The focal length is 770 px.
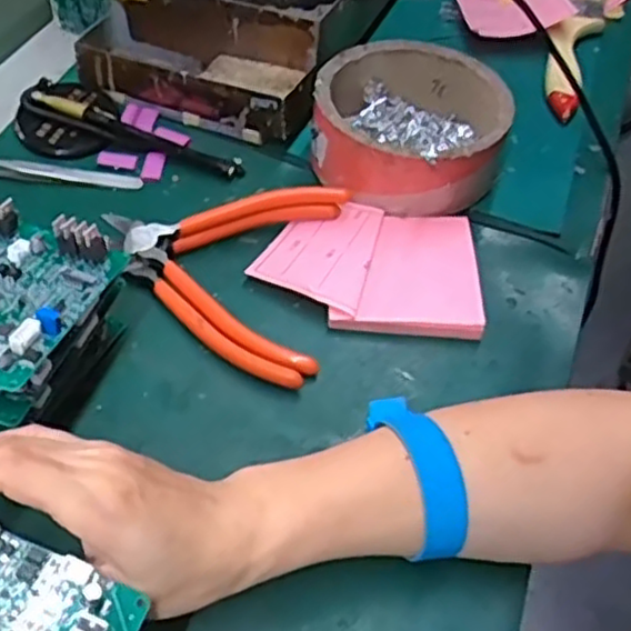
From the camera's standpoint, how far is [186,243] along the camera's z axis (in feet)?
1.474

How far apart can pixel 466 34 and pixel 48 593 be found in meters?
0.505

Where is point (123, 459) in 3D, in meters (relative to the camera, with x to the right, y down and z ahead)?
(-0.070, 0.053, 0.279)

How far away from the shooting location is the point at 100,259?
1.216 feet

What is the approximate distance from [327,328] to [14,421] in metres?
0.174

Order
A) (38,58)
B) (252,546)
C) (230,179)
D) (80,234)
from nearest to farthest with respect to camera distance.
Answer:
(252,546)
(80,234)
(230,179)
(38,58)

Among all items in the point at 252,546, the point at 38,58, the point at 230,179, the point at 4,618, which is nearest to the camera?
the point at 4,618

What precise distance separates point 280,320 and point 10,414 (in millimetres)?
159

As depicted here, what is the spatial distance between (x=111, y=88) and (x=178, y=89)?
0.052m

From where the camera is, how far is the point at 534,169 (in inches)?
20.44

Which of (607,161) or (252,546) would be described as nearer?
(252,546)

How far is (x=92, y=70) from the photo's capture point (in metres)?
0.513

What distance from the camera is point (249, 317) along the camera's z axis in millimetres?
436

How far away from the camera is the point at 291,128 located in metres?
0.493

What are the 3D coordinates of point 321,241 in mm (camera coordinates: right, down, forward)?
(4, -44, 458)

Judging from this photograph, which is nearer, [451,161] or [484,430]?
[484,430]

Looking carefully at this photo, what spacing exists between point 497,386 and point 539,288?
0.252ft

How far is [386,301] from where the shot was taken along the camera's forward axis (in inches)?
17.04

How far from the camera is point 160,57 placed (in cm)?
54.3

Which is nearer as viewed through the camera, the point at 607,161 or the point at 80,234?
the point at 80,234

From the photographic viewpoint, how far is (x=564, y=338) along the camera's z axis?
1.418 feet

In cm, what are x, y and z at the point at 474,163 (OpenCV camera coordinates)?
(9.3, -8.9, 45.0)

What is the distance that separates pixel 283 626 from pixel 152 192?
28.0 centimetres
